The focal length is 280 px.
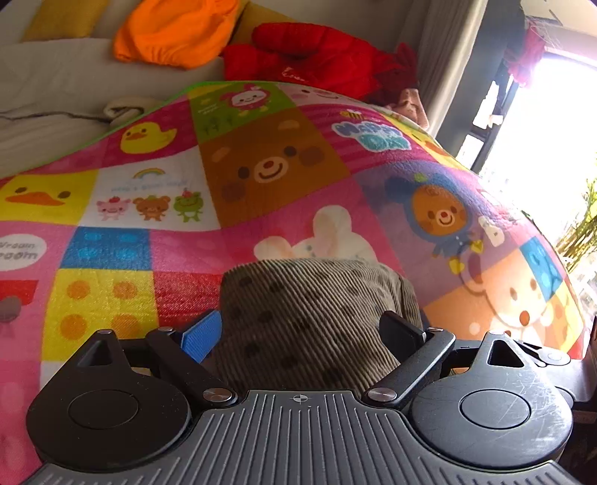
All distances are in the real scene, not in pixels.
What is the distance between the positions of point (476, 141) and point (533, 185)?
0.780 meters

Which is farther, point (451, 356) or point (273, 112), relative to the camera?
point (273, 112)

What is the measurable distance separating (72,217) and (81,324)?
7.55 inches

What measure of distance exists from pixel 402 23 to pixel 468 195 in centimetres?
93.7

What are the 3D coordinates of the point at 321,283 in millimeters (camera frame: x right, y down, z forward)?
(14, 23, 182)

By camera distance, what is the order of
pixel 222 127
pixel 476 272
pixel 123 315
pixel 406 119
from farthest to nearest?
pixel 406 119 → pixel 222 127 → pixel 476 272 → pixel 123 315

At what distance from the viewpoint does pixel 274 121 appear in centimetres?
43.9

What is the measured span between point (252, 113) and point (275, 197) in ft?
0.671

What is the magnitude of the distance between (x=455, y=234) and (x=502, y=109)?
8.439 ft

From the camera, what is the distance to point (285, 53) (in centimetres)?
65.9

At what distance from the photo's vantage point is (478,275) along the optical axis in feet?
1.020

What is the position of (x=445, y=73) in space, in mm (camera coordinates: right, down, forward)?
(398, -479, 584)

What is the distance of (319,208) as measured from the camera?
0.359m

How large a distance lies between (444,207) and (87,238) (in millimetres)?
438

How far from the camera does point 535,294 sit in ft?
0.962

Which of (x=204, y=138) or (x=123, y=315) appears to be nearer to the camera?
(x=123, y=315)

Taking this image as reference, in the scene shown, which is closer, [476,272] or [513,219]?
[476,272]

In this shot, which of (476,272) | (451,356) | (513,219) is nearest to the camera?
(451,356)

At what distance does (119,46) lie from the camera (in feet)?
1.707

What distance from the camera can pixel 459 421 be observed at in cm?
4.8

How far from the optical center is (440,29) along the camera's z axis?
1.863ft

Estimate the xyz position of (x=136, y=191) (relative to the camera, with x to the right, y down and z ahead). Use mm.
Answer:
(-244, -83, 359)

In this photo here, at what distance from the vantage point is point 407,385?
0.218 feet
